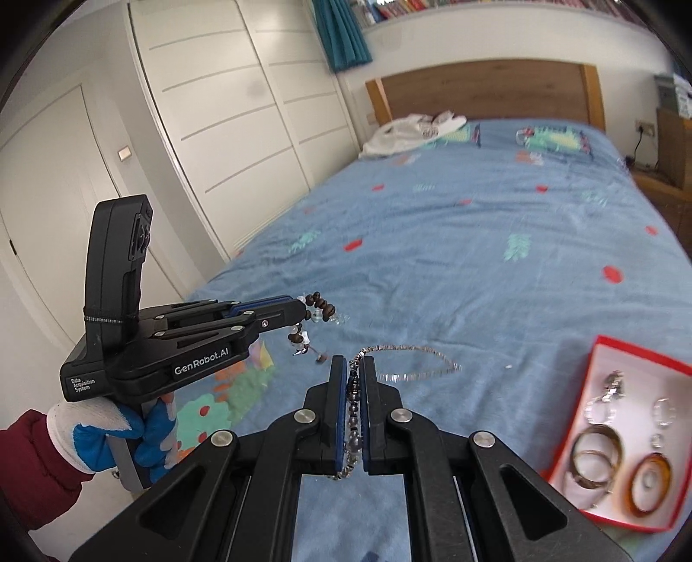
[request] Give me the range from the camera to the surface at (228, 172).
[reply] approx. 112.8 centimeters
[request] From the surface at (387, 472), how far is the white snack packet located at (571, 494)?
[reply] not found
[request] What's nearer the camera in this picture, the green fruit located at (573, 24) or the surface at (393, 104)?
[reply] no green fruit visible
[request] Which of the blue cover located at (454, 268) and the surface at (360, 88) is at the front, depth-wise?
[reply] the blue cover located at (454, 268)
